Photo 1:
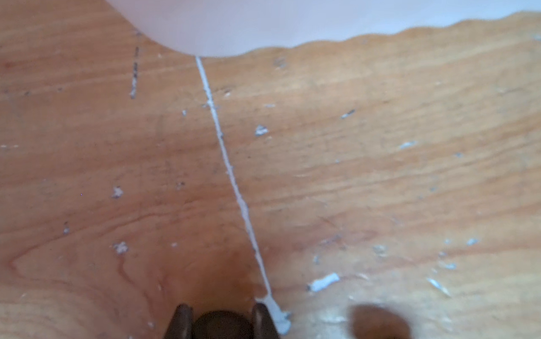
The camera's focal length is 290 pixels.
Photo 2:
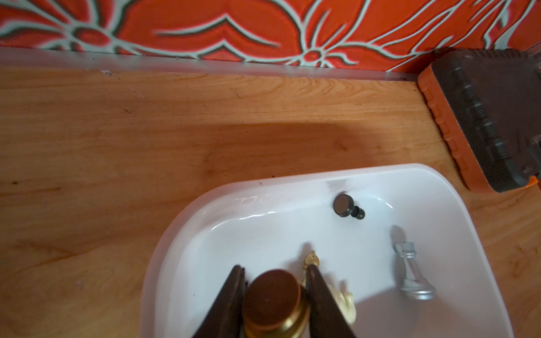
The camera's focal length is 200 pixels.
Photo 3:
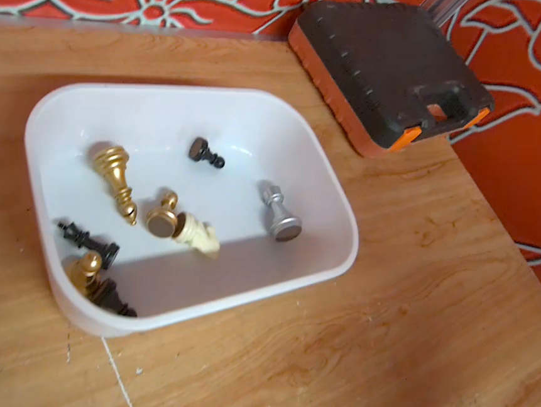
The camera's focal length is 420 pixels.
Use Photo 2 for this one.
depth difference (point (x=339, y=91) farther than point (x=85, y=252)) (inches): 4.5
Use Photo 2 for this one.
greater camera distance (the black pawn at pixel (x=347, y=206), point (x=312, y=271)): black pawn at pixel (x=347, y=206)
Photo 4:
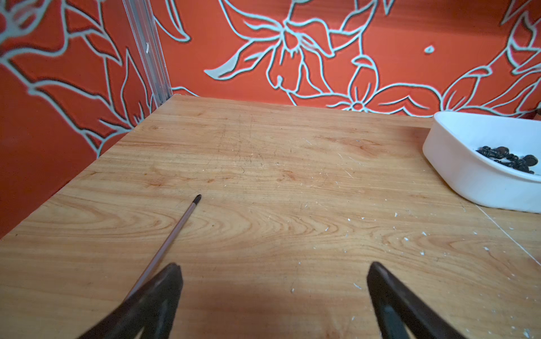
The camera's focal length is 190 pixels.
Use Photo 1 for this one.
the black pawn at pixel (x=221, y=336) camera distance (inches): 3.5
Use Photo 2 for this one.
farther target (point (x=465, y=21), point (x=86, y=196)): point (x=465, y=21)
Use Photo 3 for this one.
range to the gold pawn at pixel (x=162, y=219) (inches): 12.2
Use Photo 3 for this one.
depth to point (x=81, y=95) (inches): 10.7
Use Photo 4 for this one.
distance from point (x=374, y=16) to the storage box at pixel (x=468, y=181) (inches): 13.4
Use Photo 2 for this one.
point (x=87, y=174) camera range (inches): 6.0
